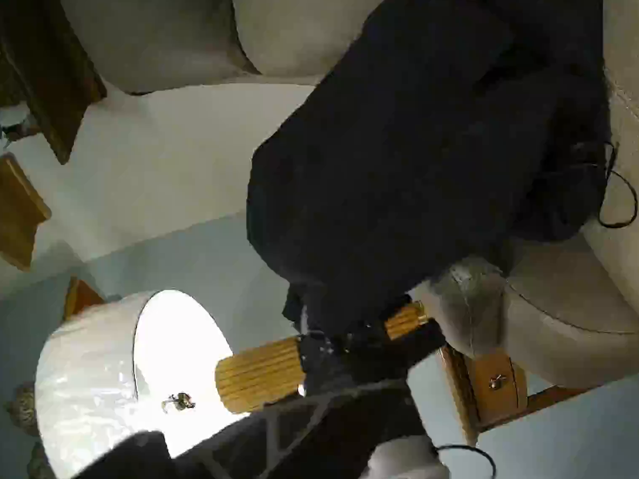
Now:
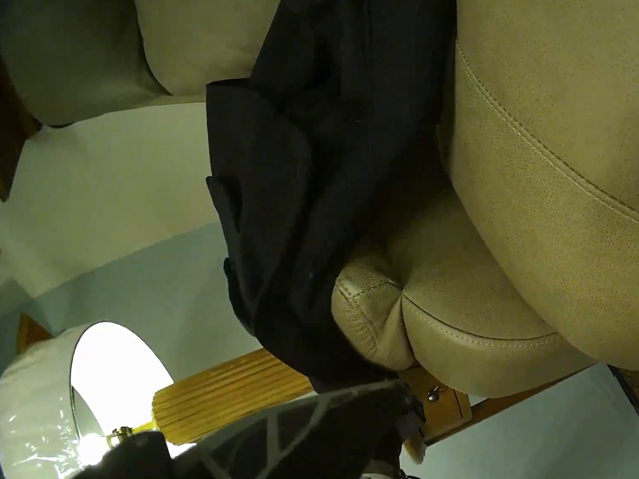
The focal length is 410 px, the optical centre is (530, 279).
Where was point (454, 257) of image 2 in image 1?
[555, 251]
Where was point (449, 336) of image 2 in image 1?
[548, 324]
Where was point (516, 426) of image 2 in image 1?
[560, 422]
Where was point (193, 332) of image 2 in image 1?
[252, 306]
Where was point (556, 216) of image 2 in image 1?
out of view
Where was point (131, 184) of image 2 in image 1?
[199, 159]
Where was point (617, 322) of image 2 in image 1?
out of view
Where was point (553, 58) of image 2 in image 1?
out of view
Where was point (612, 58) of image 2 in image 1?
out of view
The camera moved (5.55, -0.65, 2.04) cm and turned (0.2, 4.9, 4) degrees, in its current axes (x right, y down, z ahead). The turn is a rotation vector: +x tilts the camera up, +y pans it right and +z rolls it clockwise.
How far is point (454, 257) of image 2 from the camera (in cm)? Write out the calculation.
Same point in image 1: (555, 251)
Lens distortion: small
Corrected for the turn = (555, 251) rotated by (-0.2, -4.9, -4) degrees = (518, 252)
Disparity in x = 518 - 454 = 64 px
Pixels from centre = 518 - 530 = -12 px
Depth = (focal length * move right - pixels from centre * move ahead) / disparity = (410 * 5.55 - (-12) * 2.04) / 64 = (2275.5 - (-24.48)) / 64 = 2299.98 / 64 = 35.9 cm
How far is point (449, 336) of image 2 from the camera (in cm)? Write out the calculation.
Same point in image 1: (548, 324)
Lens distortion: small
Corrected for the turn = (548, 324) rotated by (-0.2, -4.9, -4) degrees = (516, 325)
Disparity in x = 516 - 449 = 67 px
Pixels from centre = 516 - 530 = -14 px
Depth = (focal length * move right - pixels from centre * move ahead) / disparity = (410 * 5.55 - (-14) * 2.04) / 67 = (2275.5 - (-28.56)) / 67 = 2304.06 / 67 = 34.4 cm
